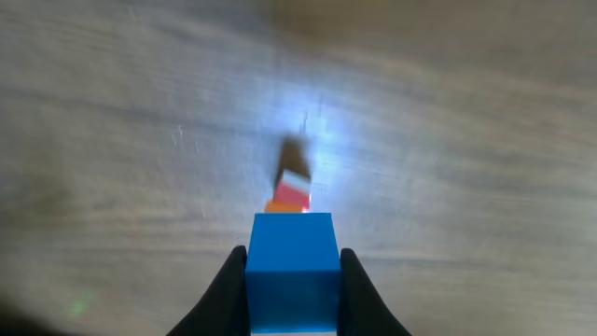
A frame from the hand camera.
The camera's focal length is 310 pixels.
What distance is the blue cube @ (291, 266) from the camera at?
8.0 centimeters

How long would a straight line from the blue cube @ (291, 266) to the spot at pixel (223, 142) be?
19.0 centimeters

what is distance of the spot at pixel (35, 142) to the camera
26.0 centimeters

How far back from the lens is the spot at pixel (288, 236)?
9.1 centimeters

